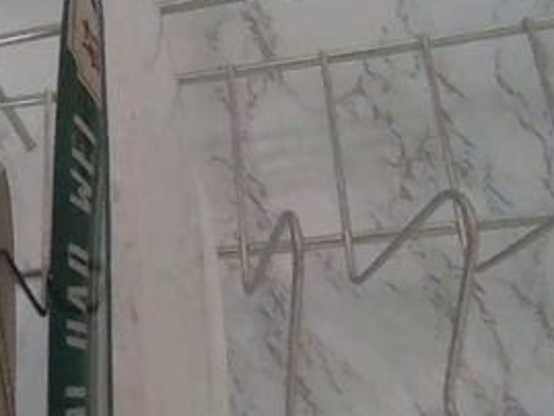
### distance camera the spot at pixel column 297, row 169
Its depth is about 27.2 cm.

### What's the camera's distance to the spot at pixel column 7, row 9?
Looks like 31.1 cm.

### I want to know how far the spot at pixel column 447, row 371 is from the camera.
Roughly 24.1 cm.

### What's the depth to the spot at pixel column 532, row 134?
About 26.9 cm.

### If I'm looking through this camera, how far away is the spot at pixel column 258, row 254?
Around 26.2 cm.

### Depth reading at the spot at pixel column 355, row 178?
26.9 cm from the camera.

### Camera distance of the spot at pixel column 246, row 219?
Maybe 26.7 cm.

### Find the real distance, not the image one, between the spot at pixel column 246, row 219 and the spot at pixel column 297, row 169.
Straight line: 2.4 cm.

